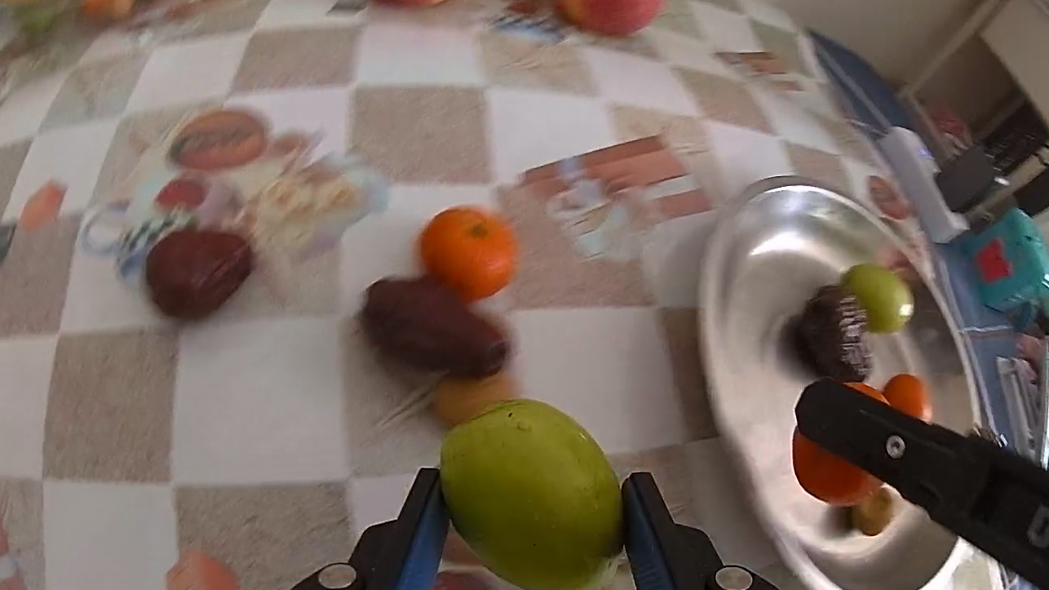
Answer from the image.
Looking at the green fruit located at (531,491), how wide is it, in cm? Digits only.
3.6
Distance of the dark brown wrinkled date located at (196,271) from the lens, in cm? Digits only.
14.3
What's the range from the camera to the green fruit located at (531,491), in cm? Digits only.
9.9
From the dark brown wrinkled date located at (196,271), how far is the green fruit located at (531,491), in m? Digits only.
0.135
